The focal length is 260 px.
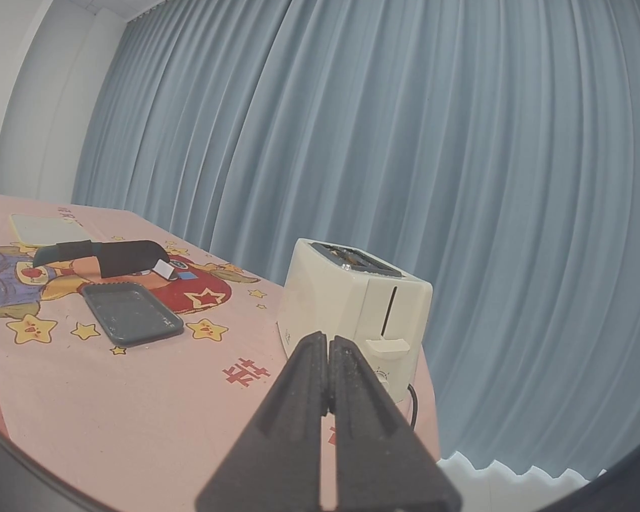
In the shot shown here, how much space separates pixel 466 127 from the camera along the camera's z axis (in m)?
0.852

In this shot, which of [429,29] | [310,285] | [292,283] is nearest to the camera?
[310,285]

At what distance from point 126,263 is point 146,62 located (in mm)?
2693

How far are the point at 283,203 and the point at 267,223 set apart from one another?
0.131m

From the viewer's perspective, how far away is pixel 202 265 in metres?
0.635

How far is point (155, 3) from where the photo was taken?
6.132ft

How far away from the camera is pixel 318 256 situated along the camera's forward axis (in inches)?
12.90

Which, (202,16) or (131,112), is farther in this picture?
(131,112)

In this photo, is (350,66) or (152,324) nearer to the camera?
(152,324)

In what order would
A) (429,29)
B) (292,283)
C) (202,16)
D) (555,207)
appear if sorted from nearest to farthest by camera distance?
(292,283), (555,207), (429,29), (202,16)

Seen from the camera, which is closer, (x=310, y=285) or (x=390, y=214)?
(x=310, y=285)

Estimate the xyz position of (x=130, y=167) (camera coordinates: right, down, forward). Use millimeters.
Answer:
(-1630, -681, 1856)

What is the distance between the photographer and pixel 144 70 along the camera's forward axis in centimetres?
183.7

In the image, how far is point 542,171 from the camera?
719 millimetres

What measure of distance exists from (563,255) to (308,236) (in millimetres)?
1027

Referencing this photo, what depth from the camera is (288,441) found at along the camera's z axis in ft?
0.180

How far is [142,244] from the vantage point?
0.459m

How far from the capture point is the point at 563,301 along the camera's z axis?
73.5cm

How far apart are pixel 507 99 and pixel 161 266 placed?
122.9 centimetres

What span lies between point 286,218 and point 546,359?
1.232m

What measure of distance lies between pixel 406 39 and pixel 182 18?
7.213 feet

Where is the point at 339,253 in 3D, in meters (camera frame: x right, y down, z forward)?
(0.027, -0.004, 0.373)

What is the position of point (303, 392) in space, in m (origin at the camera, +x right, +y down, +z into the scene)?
(-0.005, 0.038, 0.070)
